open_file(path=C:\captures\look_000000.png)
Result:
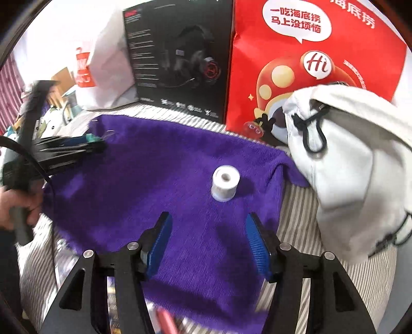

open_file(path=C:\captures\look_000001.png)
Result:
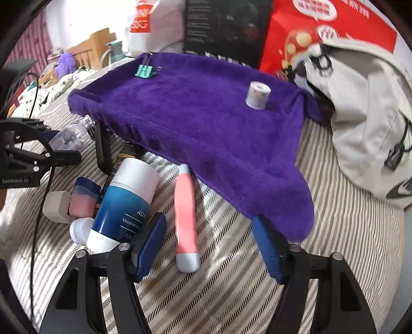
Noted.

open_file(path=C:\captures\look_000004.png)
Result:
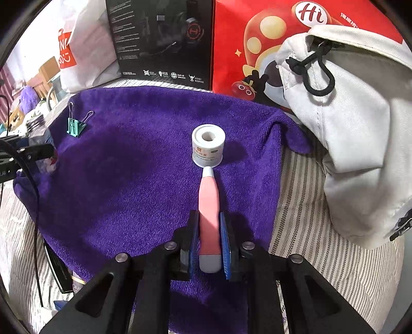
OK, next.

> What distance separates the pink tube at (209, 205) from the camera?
Roughly 4.8 inches.
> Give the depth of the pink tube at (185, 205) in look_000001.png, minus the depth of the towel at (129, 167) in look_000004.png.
-1.4 inches.
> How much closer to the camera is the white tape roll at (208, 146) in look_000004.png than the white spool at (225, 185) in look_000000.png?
1.5 inches.
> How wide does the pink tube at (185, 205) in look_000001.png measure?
Roughly 0.6 inches.
